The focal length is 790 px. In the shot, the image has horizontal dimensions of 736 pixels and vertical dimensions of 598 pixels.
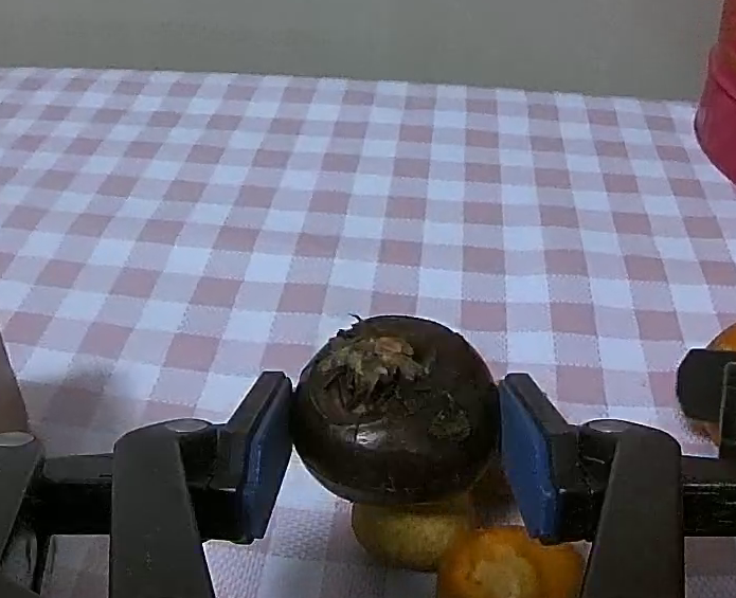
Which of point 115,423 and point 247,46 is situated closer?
point 115,423

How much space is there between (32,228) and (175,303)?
80mm

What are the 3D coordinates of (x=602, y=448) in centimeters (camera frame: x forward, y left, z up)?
(10.5, -3.2, -2.1)

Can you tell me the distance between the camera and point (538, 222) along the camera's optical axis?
299 mm

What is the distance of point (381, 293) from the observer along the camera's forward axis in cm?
26.6

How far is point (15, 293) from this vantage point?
26.0 centimetres

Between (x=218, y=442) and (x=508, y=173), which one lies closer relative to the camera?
(x=218, y=442)

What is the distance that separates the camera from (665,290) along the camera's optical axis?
265mm

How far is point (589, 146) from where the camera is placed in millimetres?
346

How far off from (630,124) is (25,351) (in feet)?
0.945

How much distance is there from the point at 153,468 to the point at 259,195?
226mm

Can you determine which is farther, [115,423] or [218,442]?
[115,423]

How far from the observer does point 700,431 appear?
21.6cm

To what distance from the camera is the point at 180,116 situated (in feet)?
1.189

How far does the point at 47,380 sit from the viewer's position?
0.754 ft

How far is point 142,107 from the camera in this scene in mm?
370

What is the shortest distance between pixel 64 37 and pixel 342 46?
0.173 m

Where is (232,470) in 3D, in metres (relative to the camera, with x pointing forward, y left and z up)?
(0.107, 0.019, -0.024)

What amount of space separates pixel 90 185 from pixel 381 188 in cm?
12.2

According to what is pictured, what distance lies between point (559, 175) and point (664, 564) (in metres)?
0.270

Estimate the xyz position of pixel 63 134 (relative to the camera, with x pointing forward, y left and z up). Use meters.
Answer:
(0.348, 0.145, 0.074)

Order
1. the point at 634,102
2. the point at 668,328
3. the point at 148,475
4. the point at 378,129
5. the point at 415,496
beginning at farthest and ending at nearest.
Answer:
the point at 634,102 > the point at 378,129 > the point at 668,328 > the point at 415,496 > the point at 148,475

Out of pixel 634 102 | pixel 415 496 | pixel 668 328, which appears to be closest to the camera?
pixel 415 496
